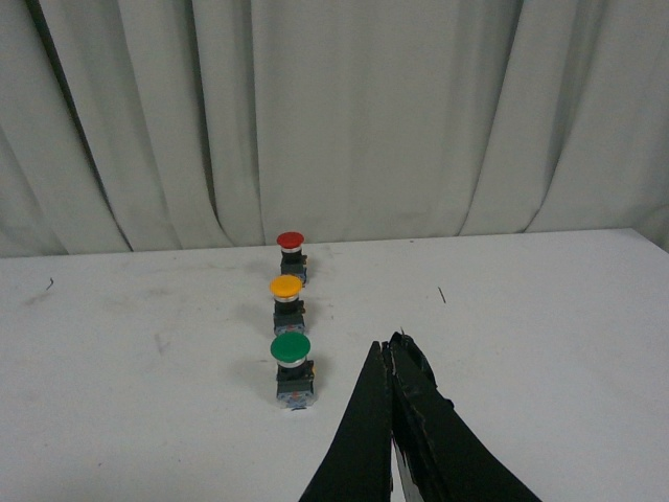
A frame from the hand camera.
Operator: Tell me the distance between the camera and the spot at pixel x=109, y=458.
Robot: 38.8 cm
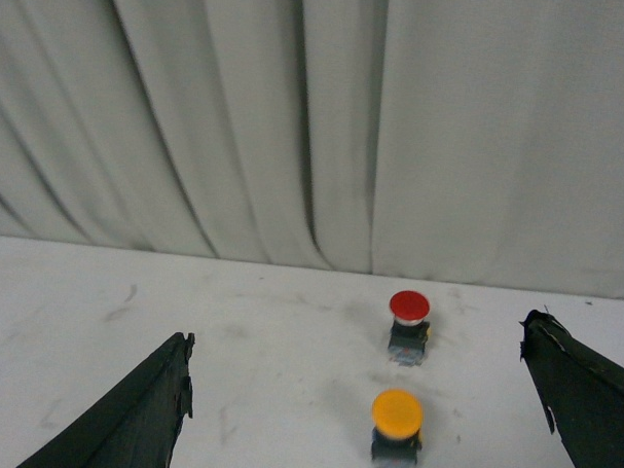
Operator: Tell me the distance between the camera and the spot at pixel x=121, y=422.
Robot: 6.9 cm
